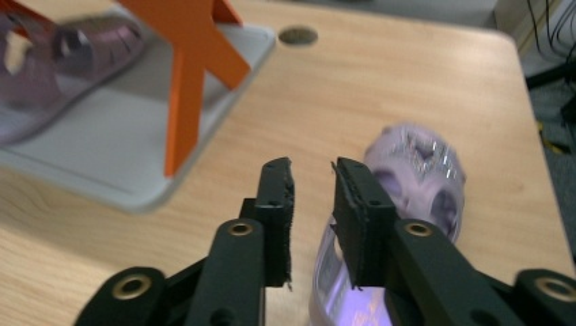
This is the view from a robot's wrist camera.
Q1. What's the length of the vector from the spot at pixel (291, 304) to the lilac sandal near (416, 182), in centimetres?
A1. 10.3 centimetres.

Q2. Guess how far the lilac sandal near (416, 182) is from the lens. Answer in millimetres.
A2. 171 millimetres.

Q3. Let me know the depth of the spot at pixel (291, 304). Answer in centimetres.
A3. 17.4 centimetres.

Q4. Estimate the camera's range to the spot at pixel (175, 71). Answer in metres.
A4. 0.194 metres.

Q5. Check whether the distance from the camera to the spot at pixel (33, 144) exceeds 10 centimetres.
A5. Yes.

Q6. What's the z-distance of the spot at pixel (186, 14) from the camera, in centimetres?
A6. 18.7 centimetres.

